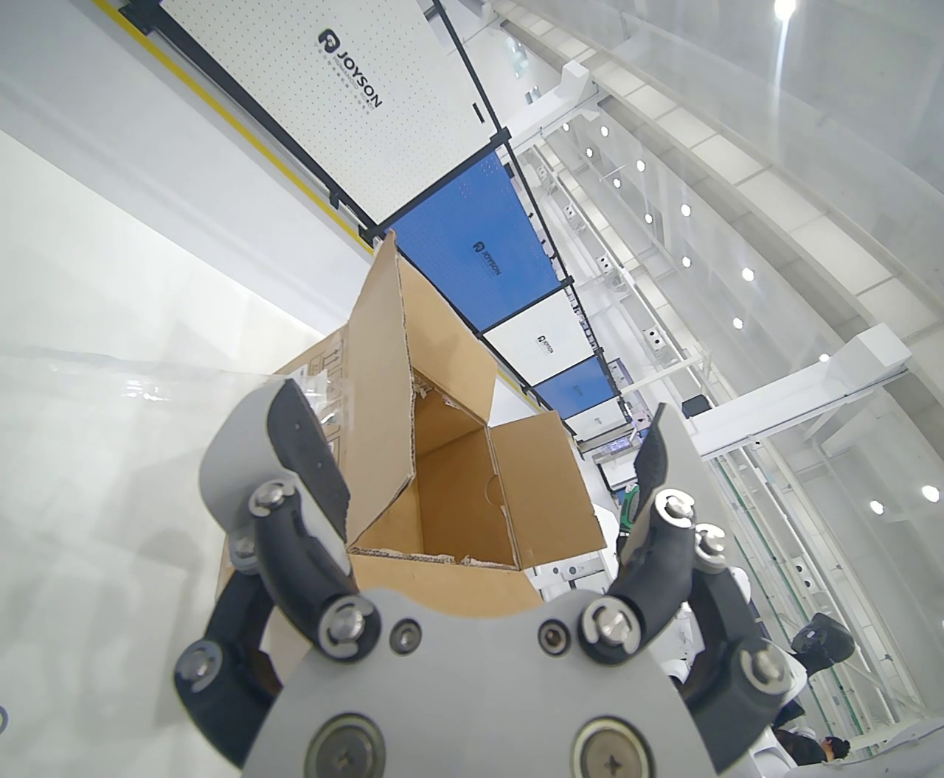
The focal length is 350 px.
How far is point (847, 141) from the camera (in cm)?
383.2
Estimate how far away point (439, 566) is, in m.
0.310
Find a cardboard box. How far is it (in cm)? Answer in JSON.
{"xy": [457, 503], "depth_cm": 55.4}
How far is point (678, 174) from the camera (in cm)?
617.0
